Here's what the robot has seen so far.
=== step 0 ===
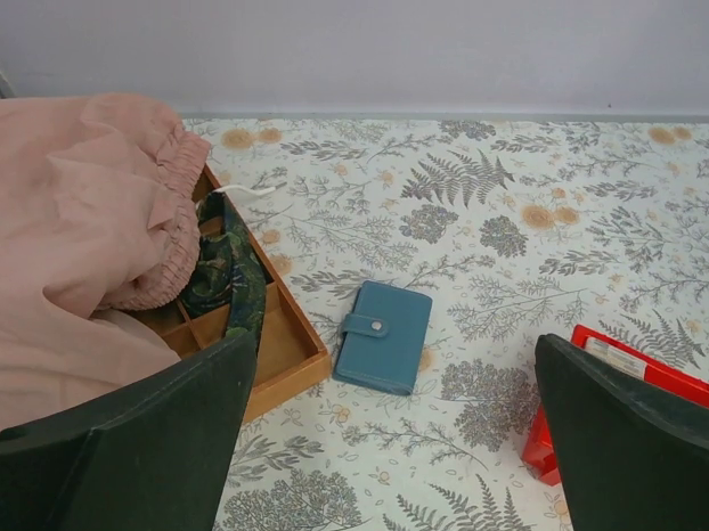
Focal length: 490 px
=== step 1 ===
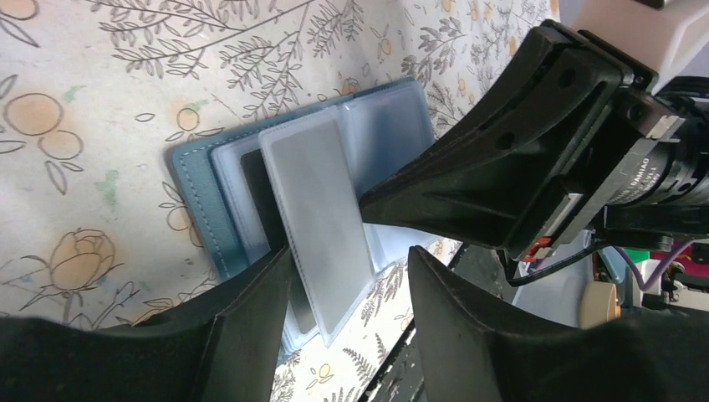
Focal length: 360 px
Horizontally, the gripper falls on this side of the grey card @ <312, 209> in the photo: right
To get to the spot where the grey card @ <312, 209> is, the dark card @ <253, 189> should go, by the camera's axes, 2 centimeters to the right, 1 centimeter down and 1 centimeter forward.
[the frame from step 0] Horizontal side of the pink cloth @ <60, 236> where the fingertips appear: right
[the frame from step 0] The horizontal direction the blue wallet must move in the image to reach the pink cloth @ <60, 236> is left.
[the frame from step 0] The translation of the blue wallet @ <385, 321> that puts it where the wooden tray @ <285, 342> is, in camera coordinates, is 9 centimeters to the left, 2 centimeters down and 1 centimeter back.
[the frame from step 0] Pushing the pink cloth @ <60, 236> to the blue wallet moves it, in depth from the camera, farther
